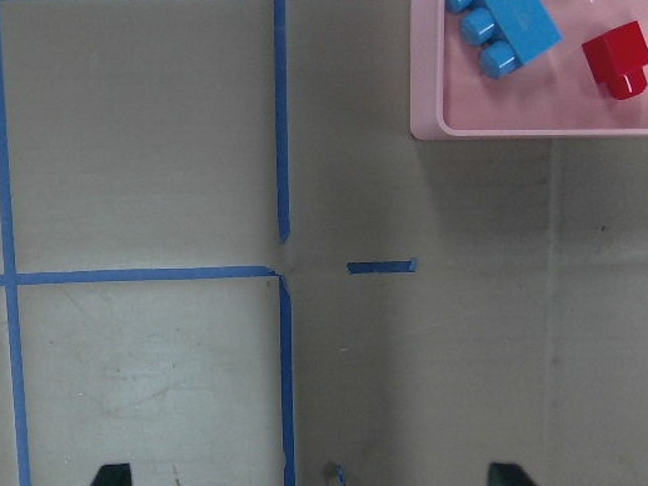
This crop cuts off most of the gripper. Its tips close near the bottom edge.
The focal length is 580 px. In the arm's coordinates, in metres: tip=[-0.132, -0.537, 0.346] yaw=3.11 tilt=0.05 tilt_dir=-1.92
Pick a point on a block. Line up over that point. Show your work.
Block: pixel (508, 19)
Where the gripper would land: (279, 304)
Gap right in the image ≈ 0.186 m
Gap up in the image ≈ 0.230 m
Image right, in the arm's axes = (cos(yaw), sin(yaw)) = (cos(3.11), sin(3.11)) = (-1.000, 0.032)
Image up, in the arm's axes = (-sin(yaw), cos(yaw)) = (-0.032, -1.000)
Move = gap right × image right + gap up × image up = 0.186 × (-1.000, 0.032) + 0.230 × (-0.032, -1.000) = (-0.193, -0.224) m
Goal = tip + move = (-0.132, -0.537) + (-0.193, -0.224) = (-0.325, -0.761) m
Distance to move = √((-0.193)² + (-0.224)²) = 0.296 m
Lined up already (within 0.02 m)? 0.296 ≥ 0.02, so no
